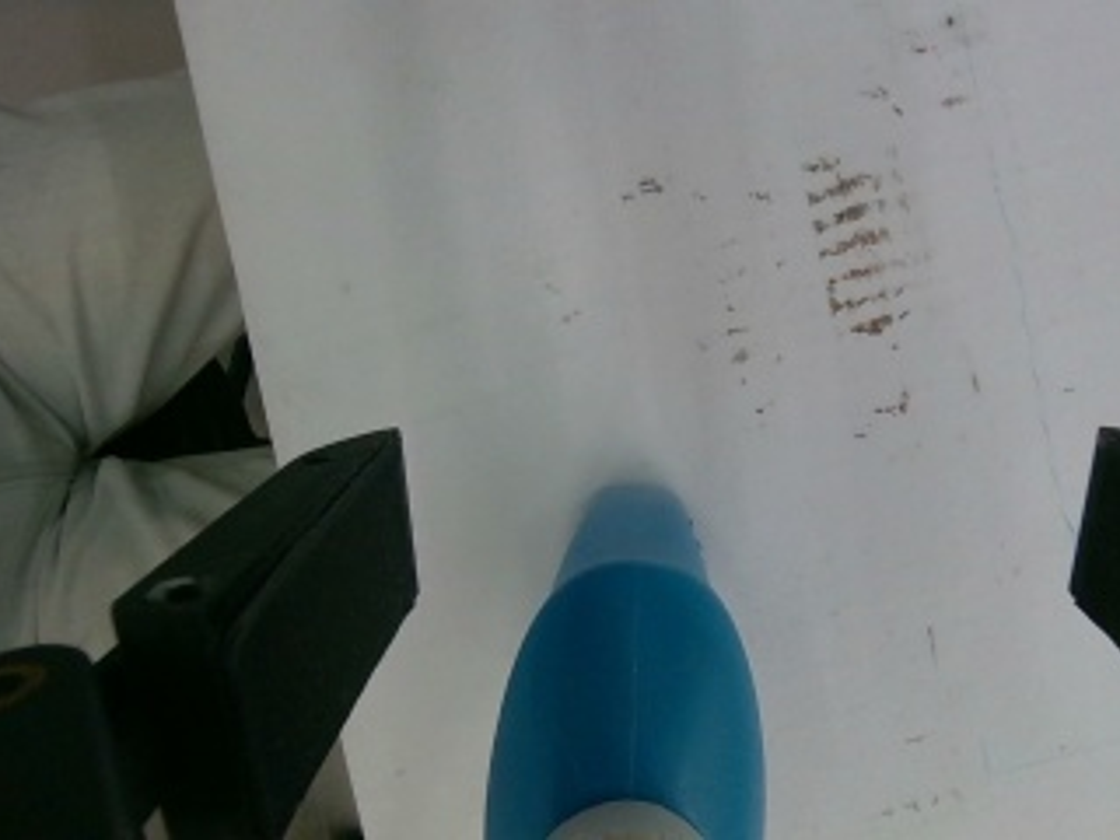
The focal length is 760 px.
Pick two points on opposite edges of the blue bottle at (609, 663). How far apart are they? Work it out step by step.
Real size ≈ 4.6 cm
Edge pixels: (516, 663), (747, 663)
Apparent size = 747 − 516 = 231 px
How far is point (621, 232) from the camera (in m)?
0.30
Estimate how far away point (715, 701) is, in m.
0.14
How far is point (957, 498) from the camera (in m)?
0.31
